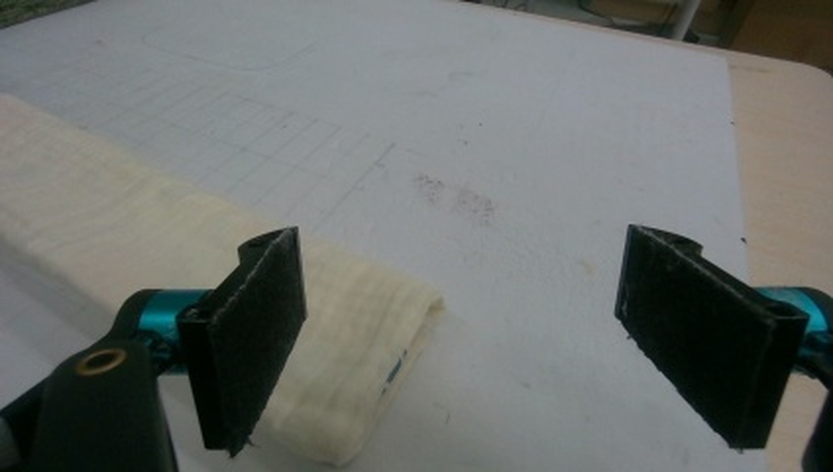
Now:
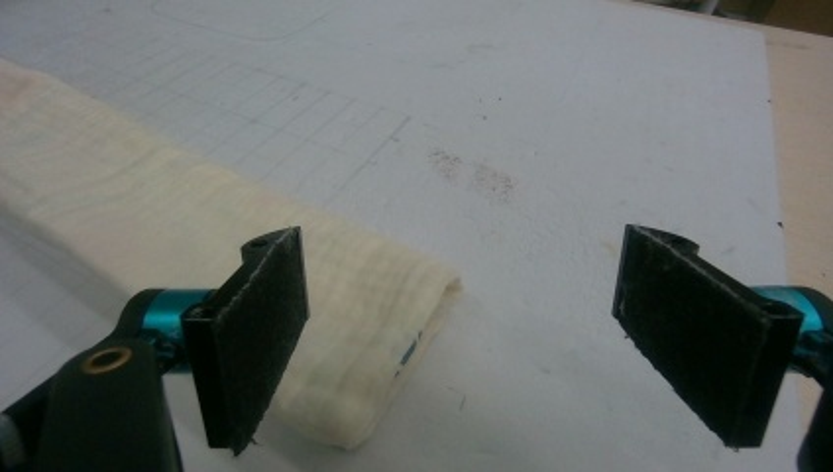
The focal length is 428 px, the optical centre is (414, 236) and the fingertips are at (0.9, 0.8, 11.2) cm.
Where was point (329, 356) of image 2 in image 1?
[319, 377]
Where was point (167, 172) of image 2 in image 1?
[160, 201]
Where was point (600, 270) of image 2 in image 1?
[577, 287]
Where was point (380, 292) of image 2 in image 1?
[367, 313]
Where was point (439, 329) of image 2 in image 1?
[423, 347]
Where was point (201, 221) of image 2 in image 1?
[194, 248]
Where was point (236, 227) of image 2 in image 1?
[229, 253]
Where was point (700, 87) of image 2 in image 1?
[669, 110]
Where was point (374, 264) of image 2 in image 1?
[361, 286]
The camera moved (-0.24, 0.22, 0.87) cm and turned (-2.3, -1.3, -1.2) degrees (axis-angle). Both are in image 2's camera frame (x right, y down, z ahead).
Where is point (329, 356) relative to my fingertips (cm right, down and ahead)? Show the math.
In image 1: (319, 377)
Lens distortion: small
Without the rotation = (319, 377) rotated by (2.3, 1.3, 1.2) degrees = (328, 356)
Disparity in x = 328 - 329 = -1 px, too small to triangulate
Depth ~ 13.0 cm
Right of the camera = (x - centre x) * depth / focal length = (329 - 414) * 13.0 / 428 = -2.6 cm
Down from the camera = (y - centre y) * depth / focal length = (356 - 236) * 13.0 / 428 = 3.6 cm
From the fingertips = (right, down, depth) - fingertips = (-2.6, 3.6, 13.0) - (0.9, 0.8, 11.2) = (-3.5, 2.8, 1.8) cm
If I closed now, would that point be between the fingertips? no
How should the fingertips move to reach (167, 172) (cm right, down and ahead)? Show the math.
In image 1: (160, 201)
Lens distortion: small
Without the rotation = (160, 201) rotated by (2.3, 1.3, 1.2) degrees = (173, 179)
Disparity in y = 179 - 172 = 7 px, too small to triangulate
Depth ~ 20.2 cm
Right of the camera ~ -11.8 cm
Down from the camera ~ -3.1 cm
From the fingertips = (right, down, depth) - fingertips = (-11.8, -3.1, 20.2) - (0.9, 0.8, 11.2) = (-12.7, -3.9, 9.0) cm
If I closed now, would that point be between the fingertips? no
